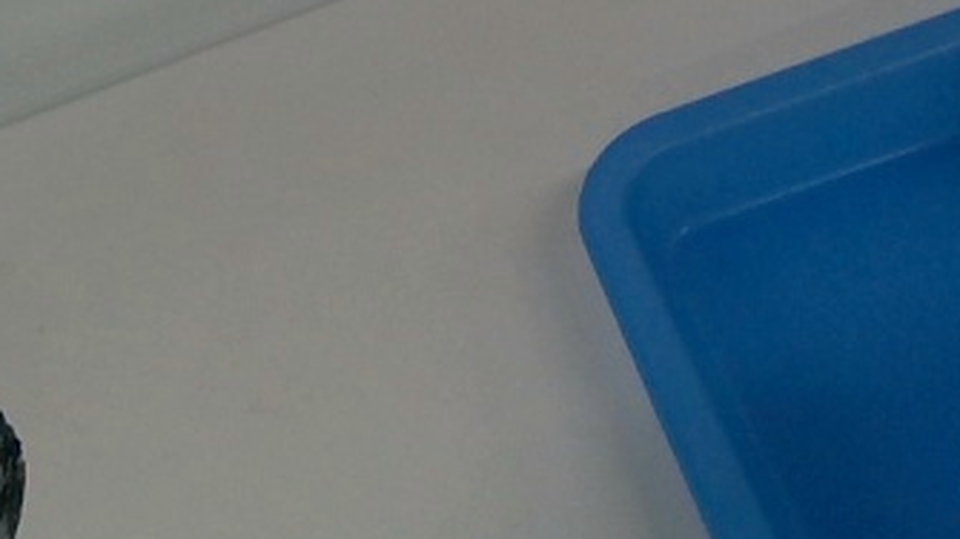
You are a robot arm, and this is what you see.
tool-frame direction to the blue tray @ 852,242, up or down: Down
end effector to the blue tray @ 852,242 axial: 8 in
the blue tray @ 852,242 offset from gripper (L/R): Right 5 in
